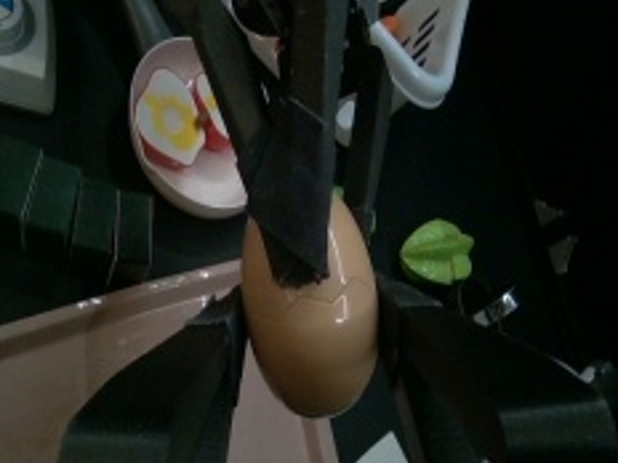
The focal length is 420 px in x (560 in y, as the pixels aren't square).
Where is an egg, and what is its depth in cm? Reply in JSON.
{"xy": [169, 118], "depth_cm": 28.0}
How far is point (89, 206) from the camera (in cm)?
23.6
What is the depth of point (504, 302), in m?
0.342
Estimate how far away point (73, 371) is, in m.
0.234
